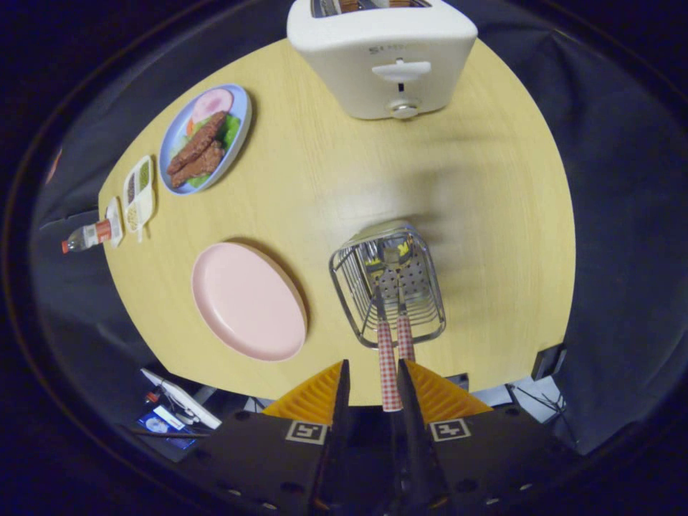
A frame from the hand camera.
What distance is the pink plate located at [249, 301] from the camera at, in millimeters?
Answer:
319 mm
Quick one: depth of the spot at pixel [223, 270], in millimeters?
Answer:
314 mm
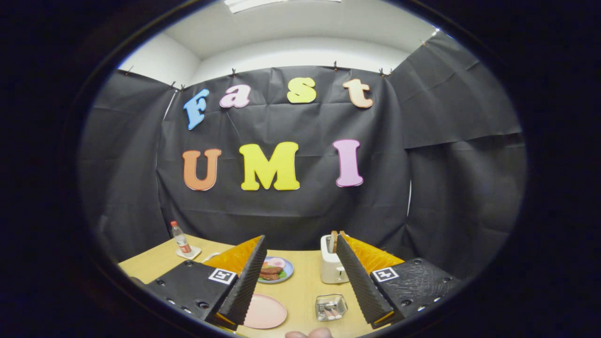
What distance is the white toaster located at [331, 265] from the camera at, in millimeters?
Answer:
378 mm
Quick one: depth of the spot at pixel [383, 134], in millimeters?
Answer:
877 mm
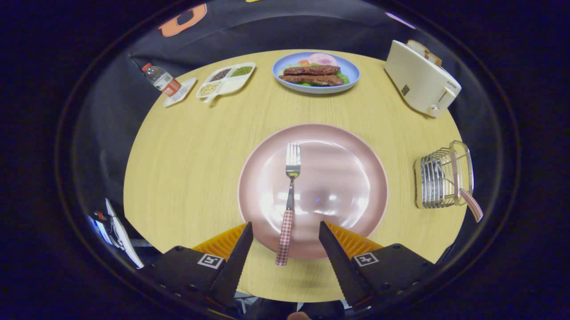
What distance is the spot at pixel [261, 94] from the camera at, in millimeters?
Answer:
276 mm
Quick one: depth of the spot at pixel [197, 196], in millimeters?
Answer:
207 mm
